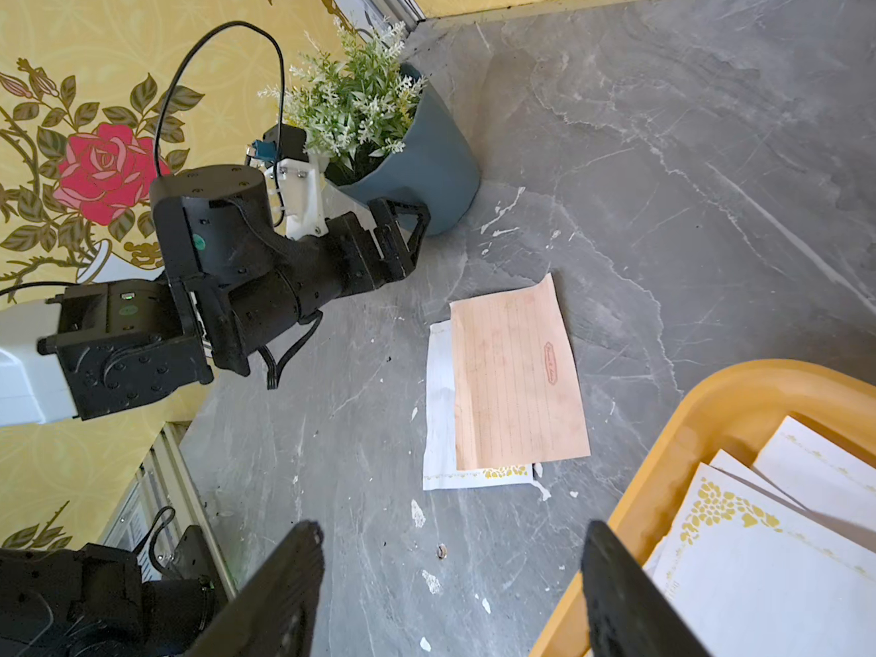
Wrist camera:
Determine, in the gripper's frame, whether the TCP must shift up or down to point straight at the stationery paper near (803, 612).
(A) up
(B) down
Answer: (B)
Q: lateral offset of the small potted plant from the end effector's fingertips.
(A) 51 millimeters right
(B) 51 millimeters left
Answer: (B)
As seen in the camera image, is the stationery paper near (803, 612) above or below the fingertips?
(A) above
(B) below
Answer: (B)
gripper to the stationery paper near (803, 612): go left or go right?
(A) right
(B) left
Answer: (A)
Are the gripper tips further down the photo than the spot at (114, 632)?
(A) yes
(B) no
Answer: (B)
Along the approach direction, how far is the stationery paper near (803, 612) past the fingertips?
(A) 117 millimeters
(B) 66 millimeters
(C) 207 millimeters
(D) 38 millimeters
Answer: (B)
